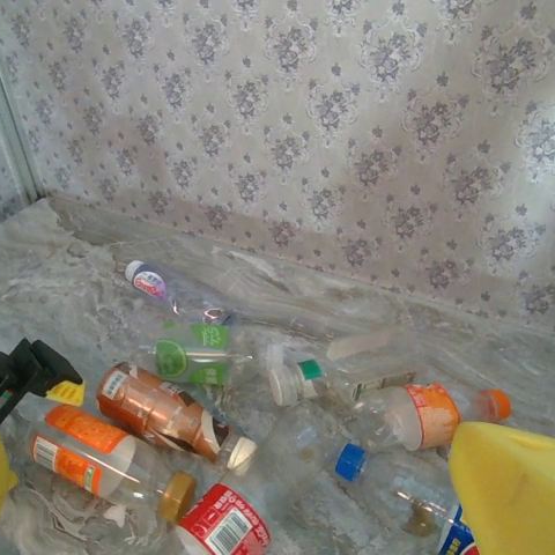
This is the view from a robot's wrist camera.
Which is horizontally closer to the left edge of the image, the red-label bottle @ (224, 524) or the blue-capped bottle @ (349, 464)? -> the red-label bottle
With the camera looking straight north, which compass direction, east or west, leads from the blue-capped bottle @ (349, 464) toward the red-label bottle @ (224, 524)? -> west
